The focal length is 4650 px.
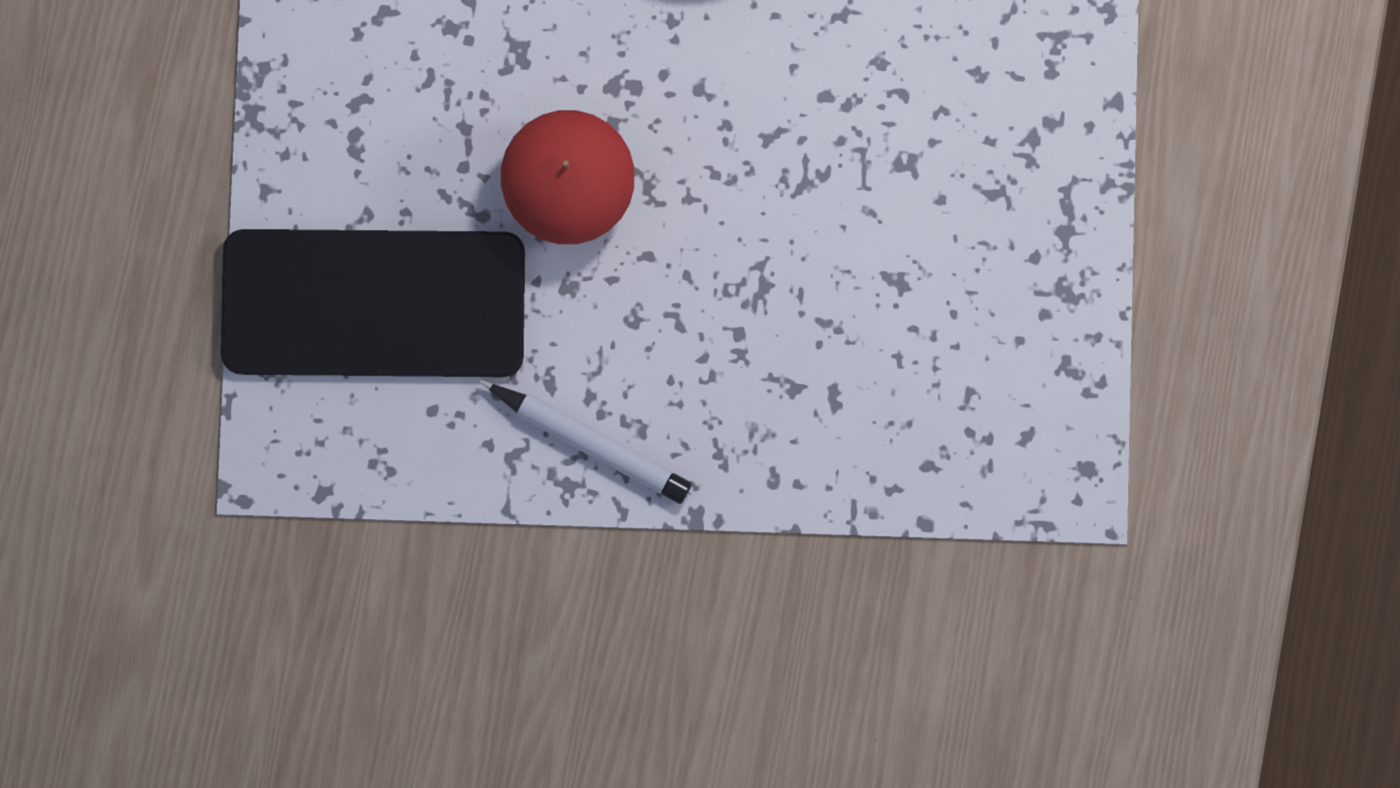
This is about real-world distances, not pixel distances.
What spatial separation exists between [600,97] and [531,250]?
0.08 meters

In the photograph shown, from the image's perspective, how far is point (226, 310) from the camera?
2.25 m

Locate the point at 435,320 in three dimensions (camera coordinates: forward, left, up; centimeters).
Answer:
(225.5, 12.8, 3.6)

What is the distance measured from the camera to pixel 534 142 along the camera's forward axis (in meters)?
2.22

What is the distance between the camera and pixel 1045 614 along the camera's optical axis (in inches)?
88.58

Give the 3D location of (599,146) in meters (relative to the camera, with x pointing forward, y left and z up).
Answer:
(2.219, 0.048, 0.118)

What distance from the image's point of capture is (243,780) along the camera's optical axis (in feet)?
7.34

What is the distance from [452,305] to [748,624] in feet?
0.69

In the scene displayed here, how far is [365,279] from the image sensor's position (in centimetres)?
225.8

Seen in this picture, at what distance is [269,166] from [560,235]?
155 millimetres

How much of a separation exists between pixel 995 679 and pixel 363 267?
1.200ft

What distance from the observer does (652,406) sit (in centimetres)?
225.9

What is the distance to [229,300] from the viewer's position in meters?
2.26

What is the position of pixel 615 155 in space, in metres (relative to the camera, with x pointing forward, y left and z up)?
(2.223, 0.040, 0.114)

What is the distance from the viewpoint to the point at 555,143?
221.6 cm

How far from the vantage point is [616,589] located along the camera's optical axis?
7.383 ft

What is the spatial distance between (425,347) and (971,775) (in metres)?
0.34

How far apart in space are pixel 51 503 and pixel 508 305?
0.24 metres
